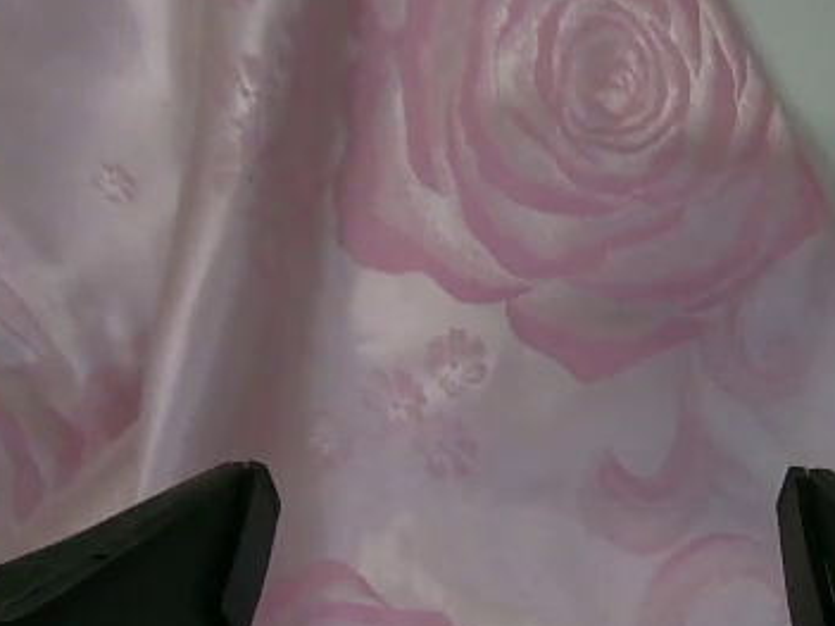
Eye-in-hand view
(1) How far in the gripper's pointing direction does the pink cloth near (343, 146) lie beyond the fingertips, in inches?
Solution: It's 4.3 in.
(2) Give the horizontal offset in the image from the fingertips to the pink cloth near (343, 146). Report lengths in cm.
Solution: It comes to 4.9 cm to the left.
